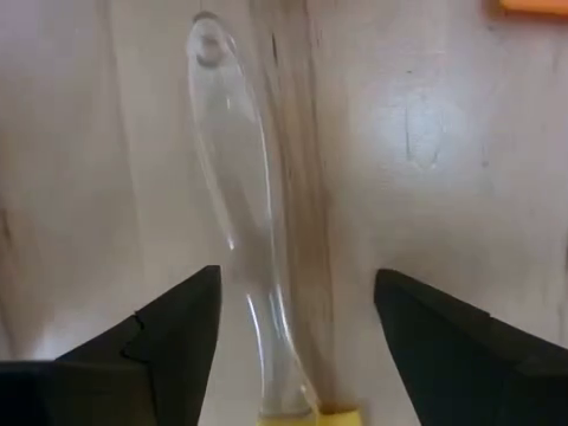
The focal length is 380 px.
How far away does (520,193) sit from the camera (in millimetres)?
96

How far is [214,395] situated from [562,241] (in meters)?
0.103

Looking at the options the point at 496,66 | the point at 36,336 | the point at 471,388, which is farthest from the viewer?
the point at 36,336

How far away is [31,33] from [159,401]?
10.0 centimetres

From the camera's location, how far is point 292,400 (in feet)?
0.363

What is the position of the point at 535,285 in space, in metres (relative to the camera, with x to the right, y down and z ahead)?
(0.063, 0.018, 0.099)

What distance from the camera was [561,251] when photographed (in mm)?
97

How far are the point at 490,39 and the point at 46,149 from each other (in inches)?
4.69

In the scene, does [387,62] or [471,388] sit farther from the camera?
[387,62]

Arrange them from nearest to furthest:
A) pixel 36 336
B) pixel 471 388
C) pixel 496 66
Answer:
pixel 471 388
pixel 496 66
pixel 36 336

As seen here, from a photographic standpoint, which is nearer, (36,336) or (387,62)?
(387,62)

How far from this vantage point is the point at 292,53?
0.096 metres

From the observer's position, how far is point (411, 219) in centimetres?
10.1

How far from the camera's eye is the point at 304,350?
10.8 cm

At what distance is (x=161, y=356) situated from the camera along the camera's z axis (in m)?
0.062

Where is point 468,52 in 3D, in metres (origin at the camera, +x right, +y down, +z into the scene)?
(0.044, -0.038, 0.094)

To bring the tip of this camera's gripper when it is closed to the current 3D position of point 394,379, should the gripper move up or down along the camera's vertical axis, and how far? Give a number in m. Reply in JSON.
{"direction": "down", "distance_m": 0.026}

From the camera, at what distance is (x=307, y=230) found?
0.103 m

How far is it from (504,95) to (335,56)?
0.042 meters

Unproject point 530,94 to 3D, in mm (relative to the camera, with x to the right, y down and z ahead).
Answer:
(58, -28, 93)

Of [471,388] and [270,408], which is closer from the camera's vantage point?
[471,388]

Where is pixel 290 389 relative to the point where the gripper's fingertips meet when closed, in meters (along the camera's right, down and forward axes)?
(-0.003, 0.031, 0.001)

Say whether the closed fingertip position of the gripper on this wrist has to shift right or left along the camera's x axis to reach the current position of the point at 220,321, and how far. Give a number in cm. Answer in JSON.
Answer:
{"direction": "left", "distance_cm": 2.3}

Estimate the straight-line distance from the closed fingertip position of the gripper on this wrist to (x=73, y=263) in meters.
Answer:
0.068

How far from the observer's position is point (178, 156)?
103 millimetres

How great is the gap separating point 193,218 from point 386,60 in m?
0.064

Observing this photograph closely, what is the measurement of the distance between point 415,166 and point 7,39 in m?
0.114
